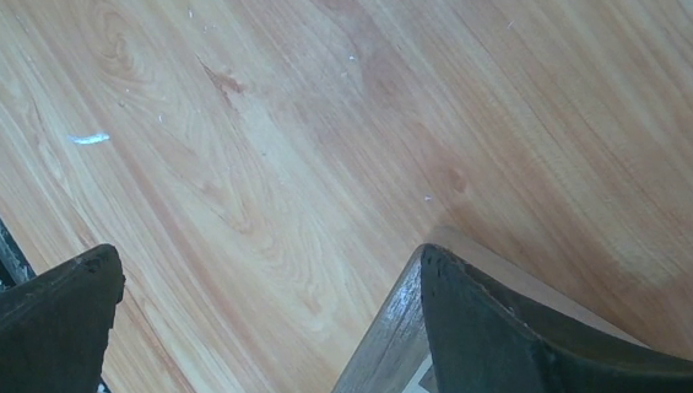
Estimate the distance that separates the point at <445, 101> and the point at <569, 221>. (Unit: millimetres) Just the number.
62
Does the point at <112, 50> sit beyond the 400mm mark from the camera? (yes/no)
no
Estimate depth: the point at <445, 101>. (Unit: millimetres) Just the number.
204
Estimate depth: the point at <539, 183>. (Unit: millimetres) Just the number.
198
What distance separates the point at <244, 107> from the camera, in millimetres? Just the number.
238
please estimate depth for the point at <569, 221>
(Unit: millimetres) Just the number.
197
